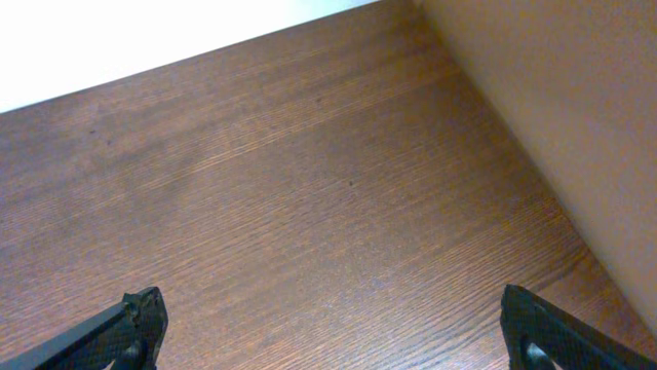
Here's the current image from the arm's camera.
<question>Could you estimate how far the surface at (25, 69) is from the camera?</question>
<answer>The camera is 12.8 in from the surface at (25, 69).</answer>
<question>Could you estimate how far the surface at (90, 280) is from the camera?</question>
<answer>The camera is 12.0 in from the surface at (90, 280).</answer>
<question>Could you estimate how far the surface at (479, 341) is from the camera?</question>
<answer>The camera is 12.4 in from the surface at (479, 341).</answer>
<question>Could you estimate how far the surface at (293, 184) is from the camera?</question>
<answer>The camera is 14.0 in from the surface at (293, 184).</answer>
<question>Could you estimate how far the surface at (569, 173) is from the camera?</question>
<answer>The camera is 14.1 in from the surface at (569, 173).</answer>
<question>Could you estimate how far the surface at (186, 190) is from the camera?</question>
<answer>The camera is 13.5 in from the surface at (186, 190).</answer>
